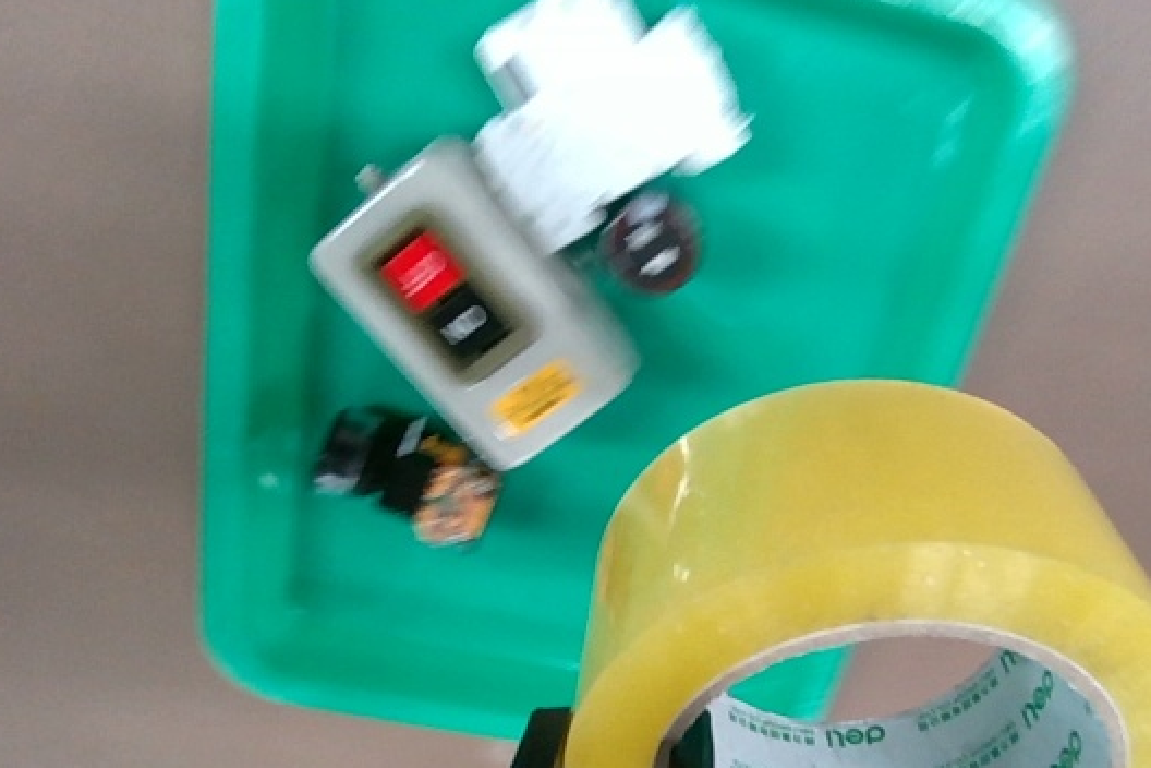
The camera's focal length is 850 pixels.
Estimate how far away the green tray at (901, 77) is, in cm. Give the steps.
Real size ≈ 27.1 cm
Edges: (209, 308), (974, 330)
Size in the image = √((974 - 209)² + (330 - 308)²) = 765 px
Distance = focal length · real size / size in the image = 850 · 27.1 / 765 = 30.1 cm
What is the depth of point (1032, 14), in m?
0.260
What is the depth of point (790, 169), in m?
0.301
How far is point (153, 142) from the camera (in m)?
0.295
